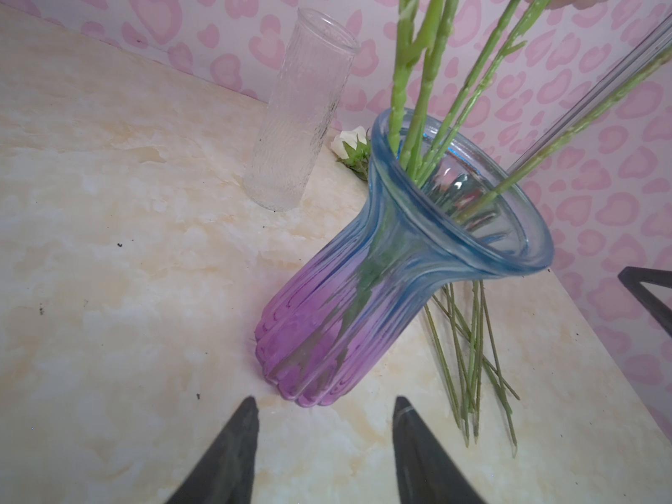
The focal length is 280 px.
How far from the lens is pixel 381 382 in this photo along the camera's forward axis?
31.0cm

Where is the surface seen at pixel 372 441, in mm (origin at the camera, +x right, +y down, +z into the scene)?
(34, 168, 270)

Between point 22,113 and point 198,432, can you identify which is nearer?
point 198,432

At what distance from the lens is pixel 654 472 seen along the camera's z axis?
441 mm

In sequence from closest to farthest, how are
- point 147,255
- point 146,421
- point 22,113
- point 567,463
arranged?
point 146,421 < point 147,255 < point 22,113 < point 567,463

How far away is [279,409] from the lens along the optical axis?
248mm

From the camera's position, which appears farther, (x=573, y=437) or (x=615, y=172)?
(x=615, y=172)

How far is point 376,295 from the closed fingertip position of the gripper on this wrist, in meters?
0.083

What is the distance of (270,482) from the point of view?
21.6 centimetres

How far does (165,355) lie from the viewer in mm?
229

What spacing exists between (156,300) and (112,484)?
0.126 metres

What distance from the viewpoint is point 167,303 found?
252 millimetres

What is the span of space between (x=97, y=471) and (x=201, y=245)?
18.8 cm

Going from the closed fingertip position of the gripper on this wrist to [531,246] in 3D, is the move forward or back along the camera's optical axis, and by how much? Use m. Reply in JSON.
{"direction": "forward", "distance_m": 0.044}

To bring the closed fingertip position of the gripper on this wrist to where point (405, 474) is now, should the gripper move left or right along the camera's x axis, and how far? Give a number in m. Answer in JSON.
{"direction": "right", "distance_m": 0.025}

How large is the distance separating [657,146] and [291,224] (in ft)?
2.552

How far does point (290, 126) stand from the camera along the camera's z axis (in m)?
0.303

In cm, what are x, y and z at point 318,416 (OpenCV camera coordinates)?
(-1.7, 14.1, 26.0)

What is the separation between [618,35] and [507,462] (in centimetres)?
79.7

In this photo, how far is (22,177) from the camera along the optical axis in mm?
253

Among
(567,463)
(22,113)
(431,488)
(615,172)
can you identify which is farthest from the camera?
(615,172)

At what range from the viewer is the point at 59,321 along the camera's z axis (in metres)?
0.208

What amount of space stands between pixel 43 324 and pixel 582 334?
0.808m

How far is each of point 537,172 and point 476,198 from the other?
31.95 inches

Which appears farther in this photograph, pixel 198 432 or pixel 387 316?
pixel 198 432

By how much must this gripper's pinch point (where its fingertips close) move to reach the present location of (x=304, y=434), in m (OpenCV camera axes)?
(-0.023, 0.098, 0.151)

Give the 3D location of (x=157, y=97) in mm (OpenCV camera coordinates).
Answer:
(-263, -213, 403)
